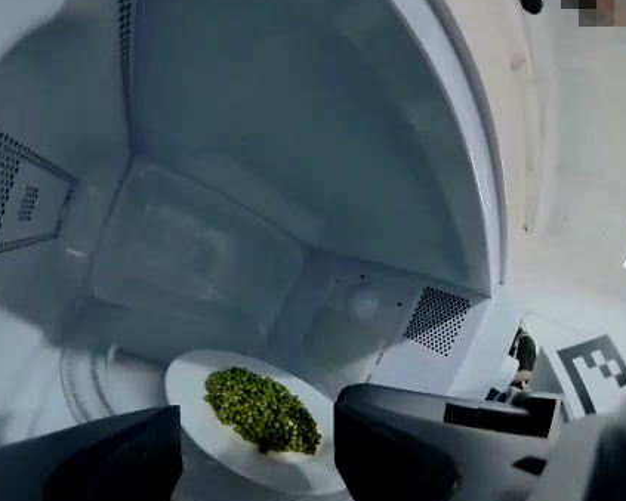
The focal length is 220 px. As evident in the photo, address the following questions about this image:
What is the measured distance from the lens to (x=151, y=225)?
230mm

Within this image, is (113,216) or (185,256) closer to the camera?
(113,216)

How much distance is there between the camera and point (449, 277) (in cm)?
19.9

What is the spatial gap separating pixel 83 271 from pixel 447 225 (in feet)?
1.055

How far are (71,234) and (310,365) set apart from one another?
0.315 m

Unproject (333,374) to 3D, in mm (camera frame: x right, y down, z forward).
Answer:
(30, 148, 247)

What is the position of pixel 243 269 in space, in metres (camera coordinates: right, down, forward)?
(-0.102, 0.027, 0.319)

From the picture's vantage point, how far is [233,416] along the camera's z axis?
11.0 centimetres

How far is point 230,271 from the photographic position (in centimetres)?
30.8

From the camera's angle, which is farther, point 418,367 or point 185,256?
point 185,256

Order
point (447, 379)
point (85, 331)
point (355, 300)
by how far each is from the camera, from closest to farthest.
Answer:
point (85, 331)
point (447, 379)
point (355, 300)

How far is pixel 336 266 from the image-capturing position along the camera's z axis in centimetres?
32.1

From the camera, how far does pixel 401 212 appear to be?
0.144 m

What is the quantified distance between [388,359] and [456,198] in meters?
0.180

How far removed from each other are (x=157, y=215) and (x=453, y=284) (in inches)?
13.09

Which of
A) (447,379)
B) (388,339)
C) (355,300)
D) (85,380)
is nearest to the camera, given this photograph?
(85,380)

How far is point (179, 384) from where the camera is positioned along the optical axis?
0.109 meters

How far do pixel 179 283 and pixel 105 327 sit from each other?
12.5 centimetres

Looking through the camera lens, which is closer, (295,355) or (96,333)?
(96,333)

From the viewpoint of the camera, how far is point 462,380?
0.179m

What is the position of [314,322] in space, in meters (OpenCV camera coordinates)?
(0.004, 0.100, 0.303)

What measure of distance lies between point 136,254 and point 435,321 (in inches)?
13.45

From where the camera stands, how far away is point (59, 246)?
0.408 feet
